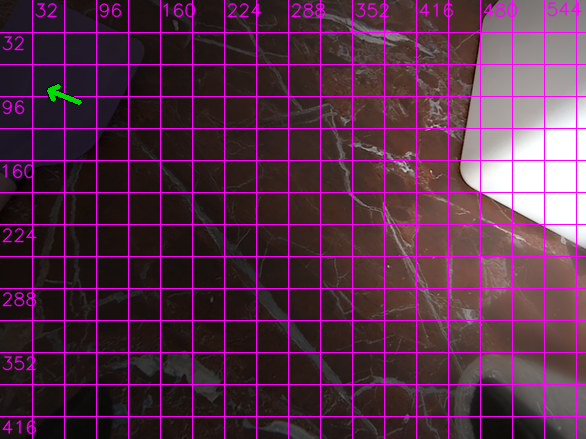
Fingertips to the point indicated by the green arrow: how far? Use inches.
~8.0 inches
